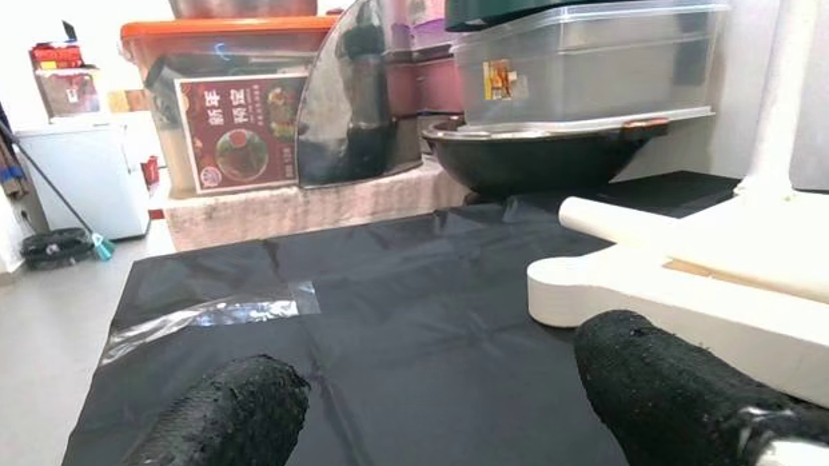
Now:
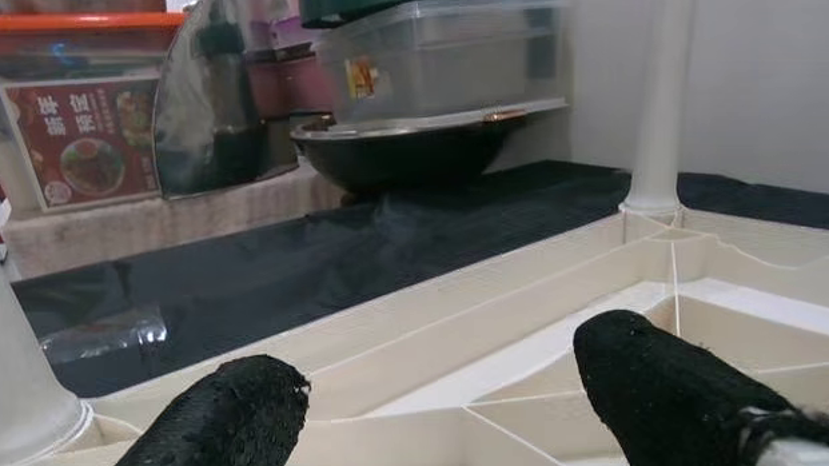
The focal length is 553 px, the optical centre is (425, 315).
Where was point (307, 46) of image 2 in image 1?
[446, 48]
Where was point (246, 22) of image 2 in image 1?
[389, 24]
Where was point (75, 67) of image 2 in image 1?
[237, 65]
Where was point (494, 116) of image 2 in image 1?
[634, 123]
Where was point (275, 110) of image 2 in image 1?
[406, 108]
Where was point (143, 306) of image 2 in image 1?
[290, 281]
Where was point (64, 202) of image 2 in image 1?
[215, 185]
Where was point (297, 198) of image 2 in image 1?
[419, 194]
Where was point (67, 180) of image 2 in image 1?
[219, 166]
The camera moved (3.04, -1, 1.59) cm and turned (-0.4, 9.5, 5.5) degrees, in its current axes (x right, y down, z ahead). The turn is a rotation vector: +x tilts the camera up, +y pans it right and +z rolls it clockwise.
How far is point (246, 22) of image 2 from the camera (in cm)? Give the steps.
In image 1: (389, 24)
Lens distortion: small
With the camera's turn undone = (389, 24) rotated by (0.4, -9.5, -5.5) degrees = (266, 20)
Shift in x = 266 - 246 = 20 px
Pixels from centre = 266 - 425 = -159 px
Depth = (focal length · move right - pixels from centre · move ahead) / shift = (553 · 3.04 - (-159) · 1.59) / 20 = (1681.12 - (-252.81)) / 20 = 1933.93 / 20 = 96.7 cm
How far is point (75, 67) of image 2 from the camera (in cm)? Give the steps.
In image 1: (237, 65)
Lens distortion: small
With the camera's turn undone = (237, 65) rotated by (0.4, -9.5, -5.5) degrees = (101, 66)
Shift in x = 101 - 75 = 26 px
Pixels from centre = 101 - 425 = -324 px
Depth = (focal length · move right - pixels from centre · move ahead) / shift = (553 · 3.04 - (-324) · 1.59) / 26 = (1681.12 - (-515.16)) / 26 = 2196.28 / 26 = 84.5 cm
